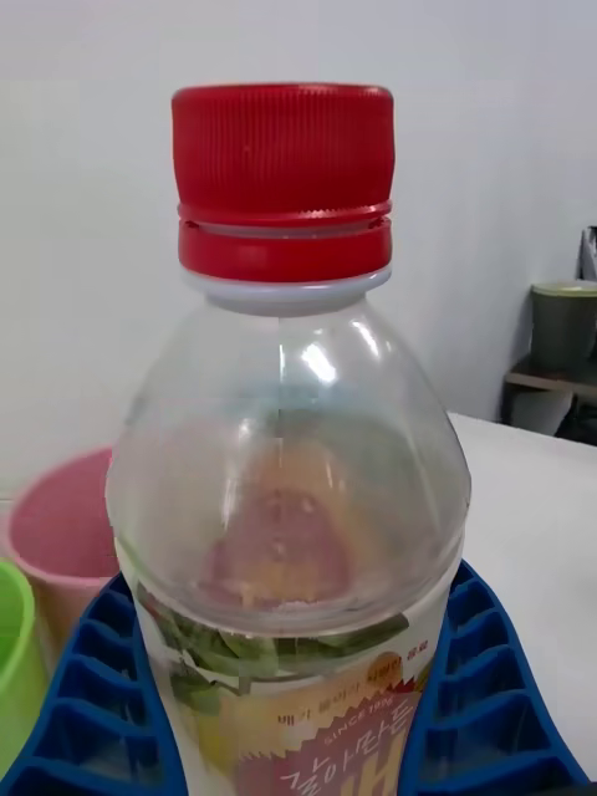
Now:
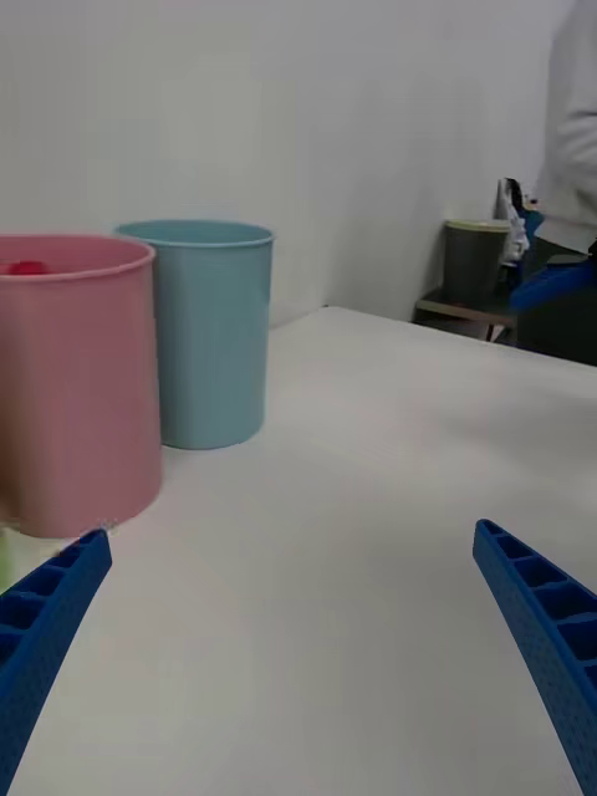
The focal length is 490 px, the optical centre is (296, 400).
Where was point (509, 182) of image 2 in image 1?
[593, 230]
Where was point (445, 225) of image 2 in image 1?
[532, 291]
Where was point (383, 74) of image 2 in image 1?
[468, 161]
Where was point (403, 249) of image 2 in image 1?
[491, 326]
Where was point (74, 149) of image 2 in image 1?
[163, 324]
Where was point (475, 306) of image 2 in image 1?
[572, 375]
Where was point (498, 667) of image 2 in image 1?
out of view
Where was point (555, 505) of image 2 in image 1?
out of view
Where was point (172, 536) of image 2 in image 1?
out of view
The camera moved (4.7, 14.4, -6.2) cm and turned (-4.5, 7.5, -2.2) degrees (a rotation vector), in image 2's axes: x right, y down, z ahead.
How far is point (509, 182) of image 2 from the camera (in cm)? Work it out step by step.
Match in image 1: (593, 230)
Lens distortion: small
Corrected for the turn = (593, 230) rotated by (4.5, -7.5, 2.2) degrees = (525, 209)
Shift in y = 209 - 182 = 27 px
Pixels from centre = 209 - 400 = -191 px
Depth = (focal length * move down - pixels from centre * move ahead) / shift = (490 * 14.4 - (-191) * (-6.2)) / 27 = (7056 - 1184.2) / 27 = 5871.8 / 27 = 217.5 cm
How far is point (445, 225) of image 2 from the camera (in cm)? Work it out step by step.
Match in image 1: (532, 291)
Lens distortion: small
Corrected for the turn = (532, 291) rotated by (4.5, -7.5, 2.2) degrees = (465, 264)
Shift in y = 264 - 225 = 39 px
Pixels from centre = 264 - 400 = -136 px
Depth = (focal length * move down - pixels from centre * move ahead) / shift = (490 * 14.4 - (-136) * (-6.2)) / 39 = (7056 - 843.2) / 39 = 6212.8 / 39 = 159.3 cm
